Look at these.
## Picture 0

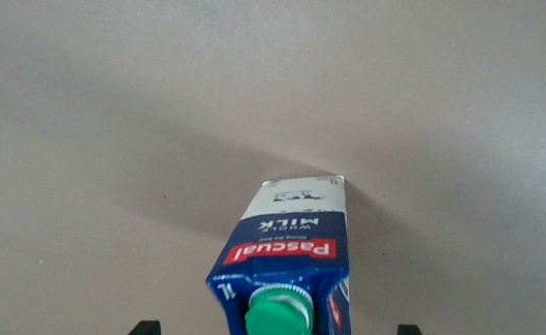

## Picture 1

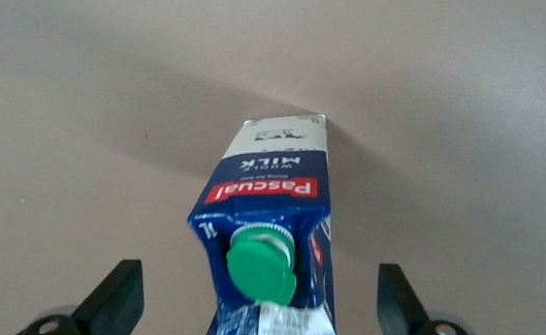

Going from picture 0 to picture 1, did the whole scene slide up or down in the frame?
up

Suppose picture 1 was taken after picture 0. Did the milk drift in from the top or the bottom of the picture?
the bottom

